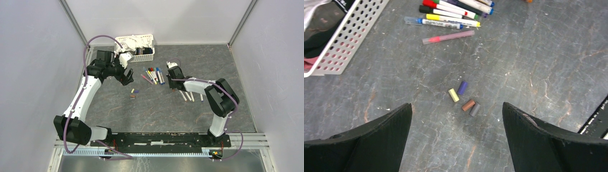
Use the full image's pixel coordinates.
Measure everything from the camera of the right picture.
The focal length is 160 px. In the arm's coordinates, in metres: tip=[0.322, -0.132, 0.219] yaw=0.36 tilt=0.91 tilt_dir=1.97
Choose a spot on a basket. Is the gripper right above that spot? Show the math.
Basket: pixel (350, 36)
Going straight down, the gripper lands at: (462, 97)
Offset right in the picture ~ -0.225 m
Offset up in the picture ~ 0.129 m
Picture right, in the arm's axes = (cos(yaw), sin(yaw)) = (cos(0.36), sin(0.36)) = (0.936, 0.352)
Picture up, in the arm's axes = (-sin(yaw), cos(yaw)) = (-0.352, 0.936)
Move = offset right * picture right + offset up * picture up = -0.225 * (0.936, 0.352) + 0.129 * (-0.352, 0.936) = (-0.256, 0.042) m
New position = tip + move = (0.322, -0.132) + (-0.256, 0.042) = (0.066, -0.090) m
Distance to move = sqrt((-0.256)**2 + 0.042**2) = 0.259 m
Lined up (within 0.02 m)? 0.259 >= 0.02, so no
